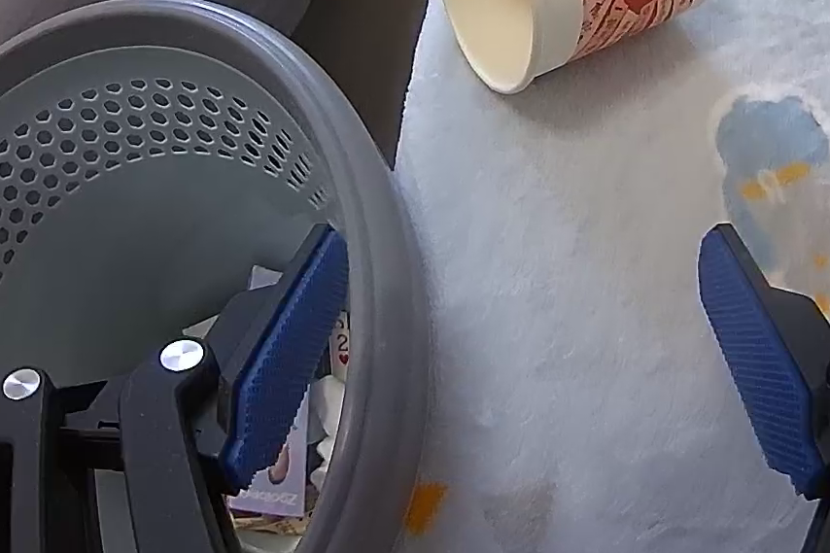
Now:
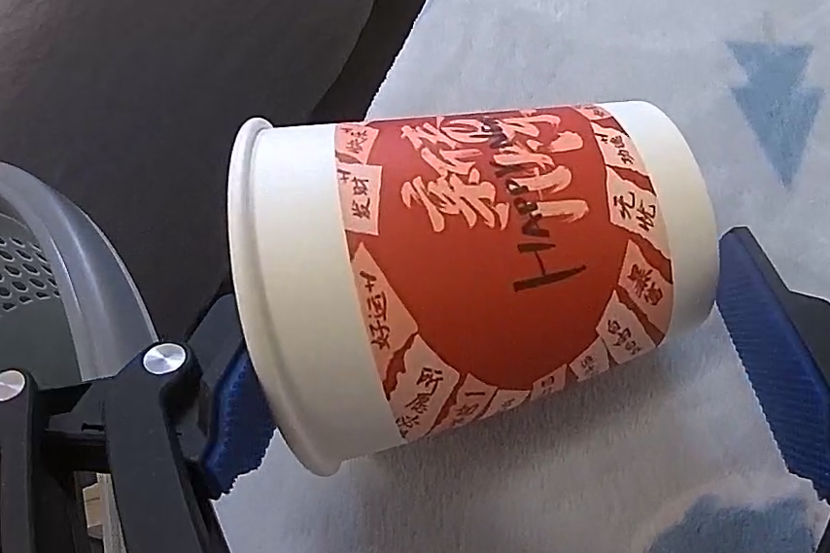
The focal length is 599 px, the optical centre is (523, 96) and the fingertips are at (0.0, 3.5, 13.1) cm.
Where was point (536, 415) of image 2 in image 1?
[621, 57]
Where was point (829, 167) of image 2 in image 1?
out of view
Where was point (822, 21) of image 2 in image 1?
out of view
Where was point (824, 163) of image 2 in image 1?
out of view
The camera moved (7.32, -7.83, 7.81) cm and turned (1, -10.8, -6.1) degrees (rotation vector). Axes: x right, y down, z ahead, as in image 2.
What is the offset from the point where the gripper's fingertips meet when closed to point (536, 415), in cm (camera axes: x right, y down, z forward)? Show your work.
Same point in image 1: (621, 57)
Lens distortion: too large to triangulate
Estimated depth: about 12.5 cm
Right of the camera: about 0.3 cm
Down from the camera: about 7.4 cm
From the fingertips = (right, down, depth) - fingertips = (0.3, 7.4, 12.5) - (0.0, 3.5, 13.1) = (0.3, 3.9, -0.6) cm
Between the fingers? no
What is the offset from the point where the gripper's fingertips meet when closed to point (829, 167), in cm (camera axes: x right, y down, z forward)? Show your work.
Same point in image 1: out of view, so can't triangulate
Estimated depth: about 16.0 cm
Right of the camera: about 9.1 cm
Down from the camera: about 2.1 cm
From the fingertips = (right, down, depth) - fingertips = (9.1, 2.1, 16.0) - (0.0, 3.5, 13.1) = (9.1, -1.4, 2.9) cm
Between the fingers? no
